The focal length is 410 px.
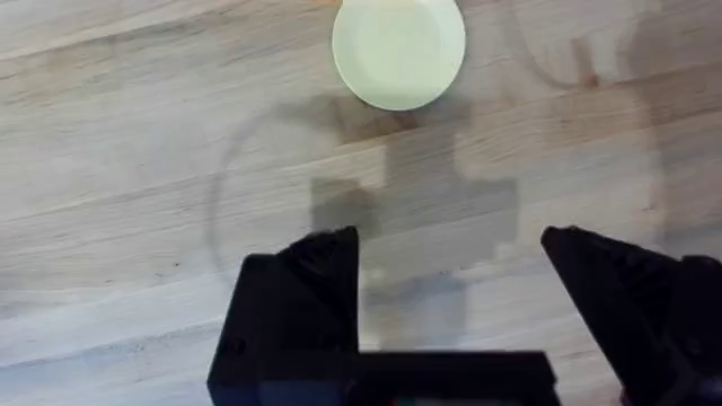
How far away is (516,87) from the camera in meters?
0.368

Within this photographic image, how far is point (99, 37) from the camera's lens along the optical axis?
0.361m

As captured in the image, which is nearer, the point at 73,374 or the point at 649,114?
the point at 649,114

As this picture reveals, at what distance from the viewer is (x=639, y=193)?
0.382 m

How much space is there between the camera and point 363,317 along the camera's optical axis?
15.63 inches

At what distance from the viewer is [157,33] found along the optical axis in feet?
1.185

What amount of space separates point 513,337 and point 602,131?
0.211 metres

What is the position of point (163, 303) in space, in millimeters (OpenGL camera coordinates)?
(-188, -93, -396)

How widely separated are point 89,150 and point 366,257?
0.272 metres

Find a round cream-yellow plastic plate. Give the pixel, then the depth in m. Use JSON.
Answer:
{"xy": [397, 51], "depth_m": 0.361}

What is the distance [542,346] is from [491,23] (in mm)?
308

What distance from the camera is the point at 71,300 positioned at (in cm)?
39.5

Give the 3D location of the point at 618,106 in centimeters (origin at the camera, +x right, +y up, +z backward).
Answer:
(23.5, 9.1, -37.0)

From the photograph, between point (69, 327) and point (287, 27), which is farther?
point (69, 327)

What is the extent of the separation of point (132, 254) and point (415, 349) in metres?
0.287

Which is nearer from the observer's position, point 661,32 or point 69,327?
point 661,32

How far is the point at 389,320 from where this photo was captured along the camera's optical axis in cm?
39.9

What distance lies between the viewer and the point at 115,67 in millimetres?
365
